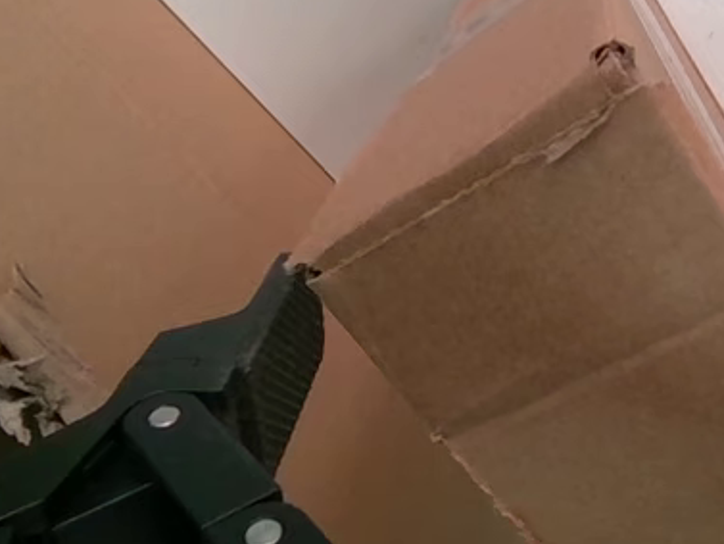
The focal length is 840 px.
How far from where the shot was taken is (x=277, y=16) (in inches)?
12.52

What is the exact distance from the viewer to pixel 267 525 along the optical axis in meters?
0.092

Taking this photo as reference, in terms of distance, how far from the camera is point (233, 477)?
101mm

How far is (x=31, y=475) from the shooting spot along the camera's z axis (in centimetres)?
10.9

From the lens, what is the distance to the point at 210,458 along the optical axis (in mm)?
105

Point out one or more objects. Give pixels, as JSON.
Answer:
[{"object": "small box", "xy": [575, 291]}]
